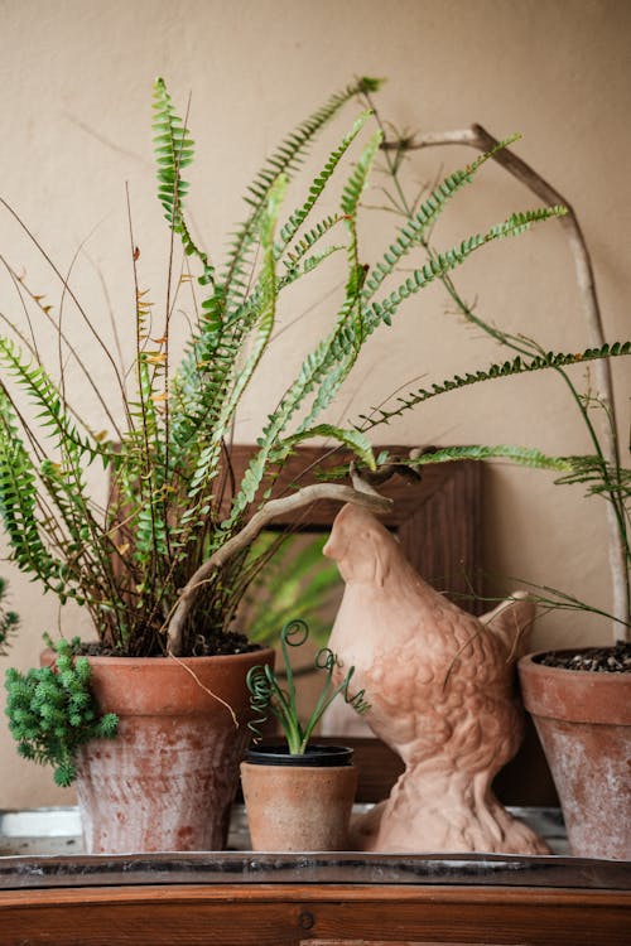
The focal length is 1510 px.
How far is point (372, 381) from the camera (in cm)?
150.0
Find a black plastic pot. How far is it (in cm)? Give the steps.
Location: (302, 759)
Opposite edges: (245, 756), (352, 757)
Apparent size = √((352 − 245)² + (757 − 756)²) = 107 px
True size ≈ 8.7 cm
Depth = focal length × true size / apparent size = 1510 × 8.7 / 107 = 122.8 cm
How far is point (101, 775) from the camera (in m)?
1.24
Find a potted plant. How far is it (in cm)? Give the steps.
Location: (299, 766)
Opposite edges: (297, 619), (299, 849)
Apparent size = √((299 − 297)² + (849 − 619)²) = 230 px
True size ≈ 18.3 cm
Depth = focal length × true size / apparent size = 1510 × 18.3 / 230 = 120.1 cm
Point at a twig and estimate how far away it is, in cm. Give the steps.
Location: (586, 298)
Opposite edges: (476, 124), (627, 619)
Apparent size = √((627 − 476)² + (619 − 124)²) = 518 px
True size ≈ 49.3 cm
Depth = focal length × true size / apparent size = 1510 × 49.3 / 518 = 143.7 cm
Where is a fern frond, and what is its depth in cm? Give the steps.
Location: (273, 172)
Opposite edges: (225, 300), (361, 78)
Apparent size = √((361 − 225)² + (300 − 78)²) = 260 px
True size ≈ 22.7 cm
Depth = focal length × true size / apparent size = 1510 × 22.7 / 260 = 131.8 cm
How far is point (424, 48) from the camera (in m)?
1.52
